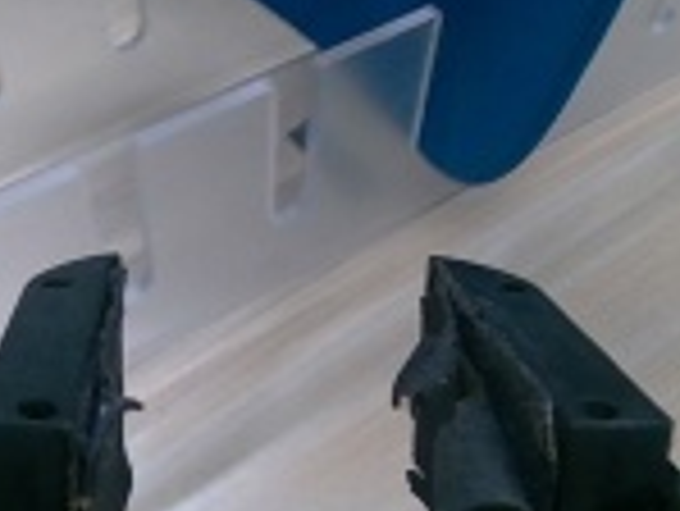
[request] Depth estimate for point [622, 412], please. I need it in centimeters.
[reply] 8.0 cm
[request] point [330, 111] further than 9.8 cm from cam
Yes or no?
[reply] yes
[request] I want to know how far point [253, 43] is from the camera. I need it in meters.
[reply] 0.264 m
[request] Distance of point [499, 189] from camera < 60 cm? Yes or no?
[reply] yes
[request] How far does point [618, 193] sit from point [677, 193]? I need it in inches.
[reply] 0.6 in
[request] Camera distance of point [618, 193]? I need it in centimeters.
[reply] 26.3 cm
